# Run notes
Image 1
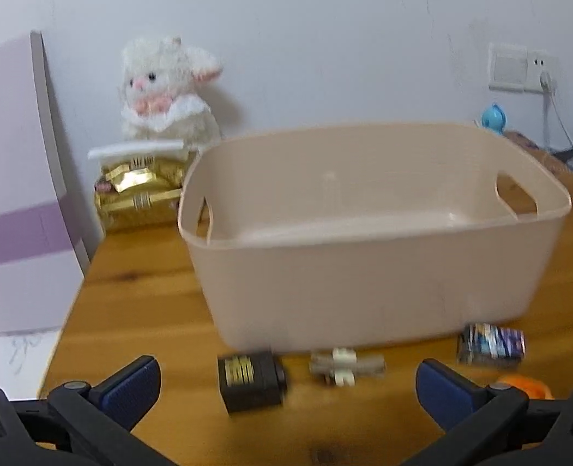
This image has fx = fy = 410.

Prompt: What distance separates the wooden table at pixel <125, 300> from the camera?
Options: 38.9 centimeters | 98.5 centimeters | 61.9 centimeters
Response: 38.9 centimeters

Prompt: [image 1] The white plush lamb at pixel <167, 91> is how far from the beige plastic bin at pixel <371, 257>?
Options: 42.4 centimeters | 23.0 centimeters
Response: 42.4 centimeters

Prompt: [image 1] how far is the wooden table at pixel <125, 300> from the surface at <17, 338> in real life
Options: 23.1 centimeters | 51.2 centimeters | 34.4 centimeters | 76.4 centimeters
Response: 51.2 centimeters

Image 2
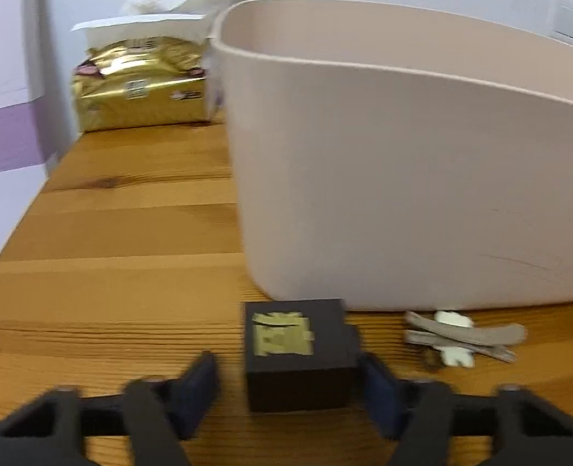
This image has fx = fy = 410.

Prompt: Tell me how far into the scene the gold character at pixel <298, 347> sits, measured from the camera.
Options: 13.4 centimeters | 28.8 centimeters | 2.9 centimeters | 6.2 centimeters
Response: 13.4 centimeters

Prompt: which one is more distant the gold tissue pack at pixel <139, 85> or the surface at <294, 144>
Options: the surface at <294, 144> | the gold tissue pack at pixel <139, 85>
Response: the gold tissue pack at pixel <139, 85>

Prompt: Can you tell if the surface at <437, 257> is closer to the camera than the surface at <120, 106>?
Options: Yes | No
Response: Yes

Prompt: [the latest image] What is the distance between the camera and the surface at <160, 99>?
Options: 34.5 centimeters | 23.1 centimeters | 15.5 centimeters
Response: 34.5 centimeters

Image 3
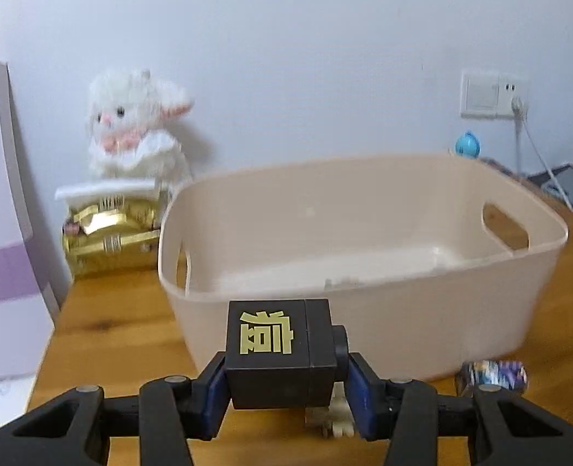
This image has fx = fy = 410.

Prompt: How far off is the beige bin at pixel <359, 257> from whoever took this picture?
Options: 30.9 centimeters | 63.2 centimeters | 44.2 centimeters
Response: 44.2 centimeters

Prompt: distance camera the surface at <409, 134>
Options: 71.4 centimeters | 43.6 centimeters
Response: 71.4 centimeters

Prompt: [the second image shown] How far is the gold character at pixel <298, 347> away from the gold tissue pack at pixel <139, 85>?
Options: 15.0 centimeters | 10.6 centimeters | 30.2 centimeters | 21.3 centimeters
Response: 30.2 centimeters

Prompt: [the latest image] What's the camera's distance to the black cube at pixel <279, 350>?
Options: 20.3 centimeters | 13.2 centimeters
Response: 13.2 centimeters

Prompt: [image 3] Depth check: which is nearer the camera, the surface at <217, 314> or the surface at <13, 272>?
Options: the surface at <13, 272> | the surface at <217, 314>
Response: the surface at <217, 314>

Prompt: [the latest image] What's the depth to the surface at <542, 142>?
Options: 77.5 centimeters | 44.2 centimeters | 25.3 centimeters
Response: 77.5 centimeters

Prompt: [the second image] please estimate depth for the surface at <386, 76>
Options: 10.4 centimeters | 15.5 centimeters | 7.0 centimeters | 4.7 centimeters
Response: 10.4 centimeters

